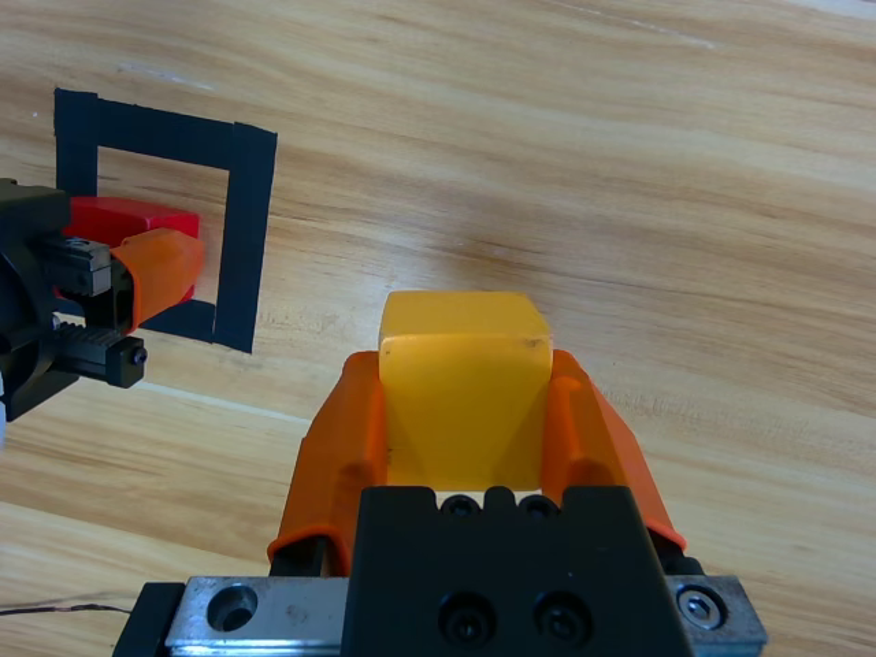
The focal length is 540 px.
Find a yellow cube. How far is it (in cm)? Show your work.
Position in the image: (467, 356)
Endpoints: (385, 390), (545, 390)
Span in the image = 545 - 385 = 160 px
Real span ~ 3.9 cm
Depth = focal length * real span / span in the image = 540 * 3.9 / 160 = 13.2 cm
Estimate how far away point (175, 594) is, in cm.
7.9
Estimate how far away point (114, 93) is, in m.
0.23
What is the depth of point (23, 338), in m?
0.15
